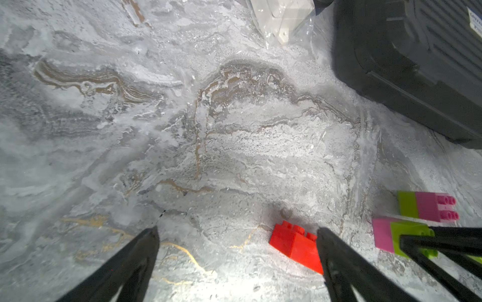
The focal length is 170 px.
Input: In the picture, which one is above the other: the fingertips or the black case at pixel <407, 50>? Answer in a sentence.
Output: In the picture, the black case at pixel <407, 50> is above the fingertips.
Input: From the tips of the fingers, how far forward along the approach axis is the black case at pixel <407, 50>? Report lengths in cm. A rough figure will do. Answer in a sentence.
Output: The approach-axis offset between the TCP and the black case at pixel <407, 50> is 13 cm.
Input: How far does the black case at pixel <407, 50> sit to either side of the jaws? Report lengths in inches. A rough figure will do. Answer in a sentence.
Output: For the fingers to line up with the black case at pixel <407, 50>, the hand should shift 7 in to the right.
